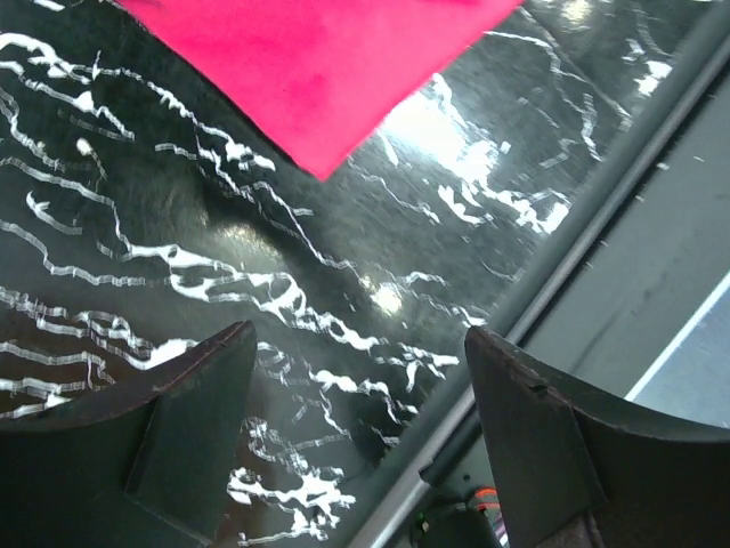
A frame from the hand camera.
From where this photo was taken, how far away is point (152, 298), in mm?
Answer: ~250 mm.
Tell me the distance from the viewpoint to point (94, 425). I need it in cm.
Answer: ~6.3 cm.
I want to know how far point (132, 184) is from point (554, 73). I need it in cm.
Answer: ~24.1 cm.
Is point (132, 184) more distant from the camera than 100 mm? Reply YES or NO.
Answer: YES.
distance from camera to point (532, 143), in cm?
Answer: ~26.9 cm.
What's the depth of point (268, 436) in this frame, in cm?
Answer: ~30.4 cm.
